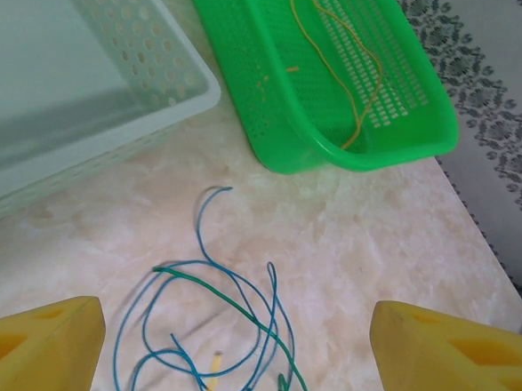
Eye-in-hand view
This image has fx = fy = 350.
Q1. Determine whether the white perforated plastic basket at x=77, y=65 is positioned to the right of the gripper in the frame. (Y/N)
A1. N

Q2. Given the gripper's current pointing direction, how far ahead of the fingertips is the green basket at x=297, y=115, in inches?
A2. Roughly 7.0 inches ahead of the tips.

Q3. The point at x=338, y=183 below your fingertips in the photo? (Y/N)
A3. N.

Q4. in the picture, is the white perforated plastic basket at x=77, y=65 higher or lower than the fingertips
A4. In the picture, the white perforated plastic basket at x=77, y=65 appears higher than the fingertips.

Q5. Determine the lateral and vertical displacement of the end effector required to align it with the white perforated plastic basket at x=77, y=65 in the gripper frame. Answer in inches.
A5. The gripper should go 5.1 inches to the left and 1.5 inches up.

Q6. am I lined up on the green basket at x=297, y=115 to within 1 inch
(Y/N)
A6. N

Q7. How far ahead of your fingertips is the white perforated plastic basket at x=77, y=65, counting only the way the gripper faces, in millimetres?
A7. About 226 millimetres along the axis.

